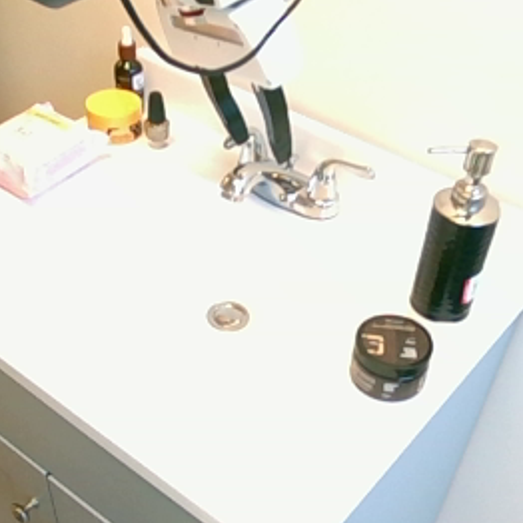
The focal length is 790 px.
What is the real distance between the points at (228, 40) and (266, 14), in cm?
5.9
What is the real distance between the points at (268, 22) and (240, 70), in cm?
6.9
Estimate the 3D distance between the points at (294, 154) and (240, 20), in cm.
16.2
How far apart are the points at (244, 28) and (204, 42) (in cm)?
10.6
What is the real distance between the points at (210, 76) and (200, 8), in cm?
10.4
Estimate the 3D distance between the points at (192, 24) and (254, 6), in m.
0.12
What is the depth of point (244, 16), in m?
0.66
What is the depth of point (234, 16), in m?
0.67
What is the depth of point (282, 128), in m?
0.77
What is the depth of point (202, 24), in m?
0.75
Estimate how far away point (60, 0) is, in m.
0.65
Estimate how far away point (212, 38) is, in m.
0.74
